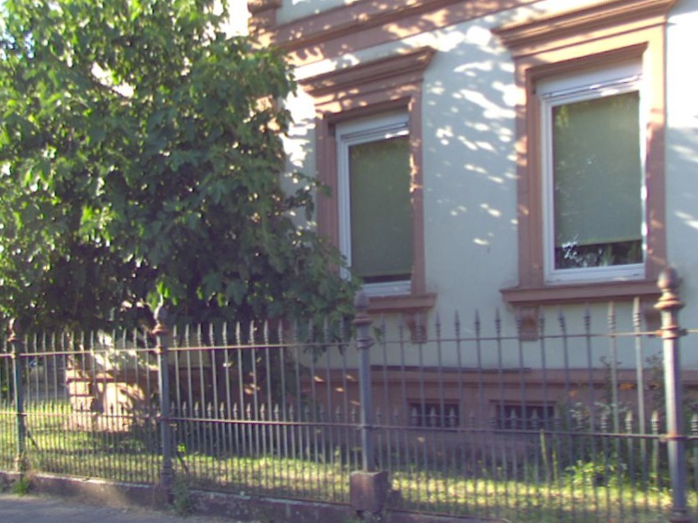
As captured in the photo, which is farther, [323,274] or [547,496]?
[323,274]

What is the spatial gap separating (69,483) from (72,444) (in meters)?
3.21

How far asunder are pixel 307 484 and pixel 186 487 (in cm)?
119

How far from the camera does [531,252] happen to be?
9176mm

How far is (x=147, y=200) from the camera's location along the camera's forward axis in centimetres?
855

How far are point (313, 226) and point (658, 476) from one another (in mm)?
4761

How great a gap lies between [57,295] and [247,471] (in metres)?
2.70

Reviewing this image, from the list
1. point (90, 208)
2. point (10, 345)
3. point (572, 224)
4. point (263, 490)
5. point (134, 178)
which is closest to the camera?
point (263, 490)

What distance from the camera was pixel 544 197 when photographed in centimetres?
927

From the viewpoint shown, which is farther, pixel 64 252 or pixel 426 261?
pixel 426 261

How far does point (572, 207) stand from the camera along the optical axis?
9.42m

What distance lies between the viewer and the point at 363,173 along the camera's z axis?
35.5 feet

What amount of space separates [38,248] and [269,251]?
2.53 meters

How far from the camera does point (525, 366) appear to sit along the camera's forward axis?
9152 mm

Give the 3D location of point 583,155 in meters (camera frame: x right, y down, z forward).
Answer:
(2.24, -0.98, 9.33)

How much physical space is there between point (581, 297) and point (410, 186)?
255 cm

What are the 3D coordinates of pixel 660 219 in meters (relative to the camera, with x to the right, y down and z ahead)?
(2.72, -0.34, 8.52)

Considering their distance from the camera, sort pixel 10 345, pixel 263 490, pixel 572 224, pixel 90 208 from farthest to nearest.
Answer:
pixel 10 345 > pixel 572 224 > pixel 90 208 > pixel 263 490

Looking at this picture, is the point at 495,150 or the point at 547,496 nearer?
the point at 547,496

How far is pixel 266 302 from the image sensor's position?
8.55 meters

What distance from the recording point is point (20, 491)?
27.3 feet

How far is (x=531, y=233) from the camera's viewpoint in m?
9.19

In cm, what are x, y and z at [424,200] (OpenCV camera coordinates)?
(77, -61, 983)
